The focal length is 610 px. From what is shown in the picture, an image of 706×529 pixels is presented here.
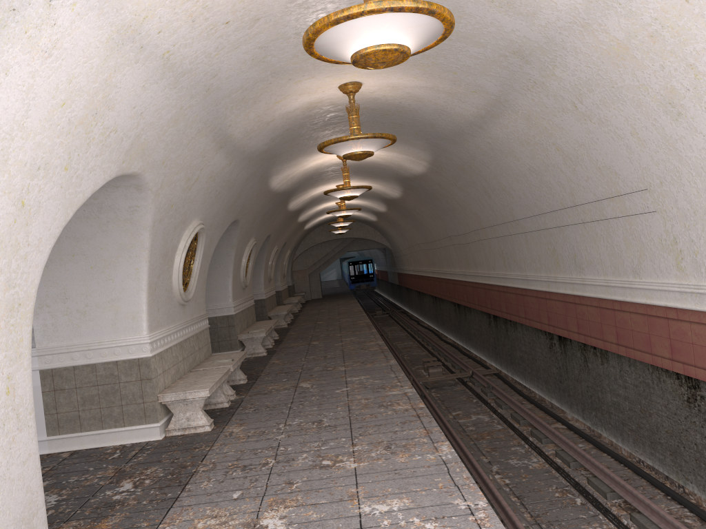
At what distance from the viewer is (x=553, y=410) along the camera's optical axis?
10.1 meters

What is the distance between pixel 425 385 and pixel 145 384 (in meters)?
7.73

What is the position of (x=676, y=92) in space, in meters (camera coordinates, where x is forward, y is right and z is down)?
(4.78, 2.53, -1.35)

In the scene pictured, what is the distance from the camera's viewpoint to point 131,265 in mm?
7003

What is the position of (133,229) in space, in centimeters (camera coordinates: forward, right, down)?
(675, -242, -39)

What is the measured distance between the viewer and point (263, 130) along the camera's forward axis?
8.28m

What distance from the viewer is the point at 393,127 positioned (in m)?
10.1

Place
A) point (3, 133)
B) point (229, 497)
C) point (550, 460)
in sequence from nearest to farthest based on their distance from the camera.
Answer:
point (3, 133)
point (229, 497)
point (550, 460)

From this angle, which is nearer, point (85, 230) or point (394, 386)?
point (85, 230)

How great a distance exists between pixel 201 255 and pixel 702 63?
7008mm

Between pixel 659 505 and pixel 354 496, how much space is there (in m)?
3.50

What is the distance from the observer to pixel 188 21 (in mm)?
4379

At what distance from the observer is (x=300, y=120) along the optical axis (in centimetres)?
874

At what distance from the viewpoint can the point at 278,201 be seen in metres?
14.6

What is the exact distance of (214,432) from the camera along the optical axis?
7167 millimetres

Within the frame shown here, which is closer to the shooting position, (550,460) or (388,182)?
(550,460)

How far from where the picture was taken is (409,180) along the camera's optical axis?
14645 millimetres

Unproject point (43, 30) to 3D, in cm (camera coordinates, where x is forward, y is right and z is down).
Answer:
(328, -166, -125)

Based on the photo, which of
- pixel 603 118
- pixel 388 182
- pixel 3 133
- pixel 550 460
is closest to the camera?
pixel 3 133

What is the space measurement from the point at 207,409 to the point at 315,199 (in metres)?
11.4

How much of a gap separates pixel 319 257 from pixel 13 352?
2850cm

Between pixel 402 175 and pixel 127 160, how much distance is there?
961cm

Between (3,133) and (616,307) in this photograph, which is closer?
(3,133)
